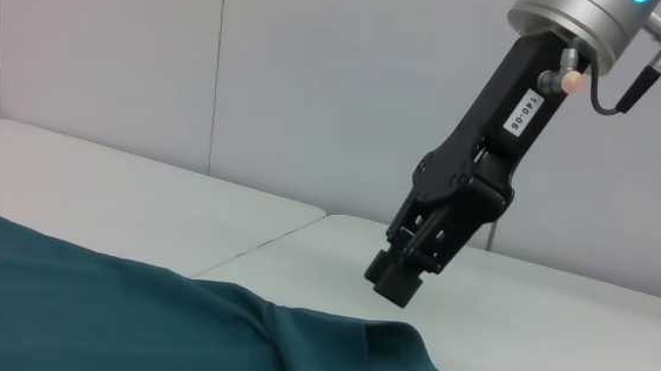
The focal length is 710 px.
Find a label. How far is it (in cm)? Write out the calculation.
Location: (518, 120)
Edges: (511, 131), (537, 94)
Size in pixels = √((537 − 511)² + (131 − 94)²) = 45 px
Real size ≈ 2.7 cm
Distance from the camera = focal length × real size ÷ size in pixels = 710 × 2.7 ÷ 45 = 42.6 cm
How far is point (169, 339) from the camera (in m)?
0.51
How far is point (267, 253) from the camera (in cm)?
72.1
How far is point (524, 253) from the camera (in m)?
0.81
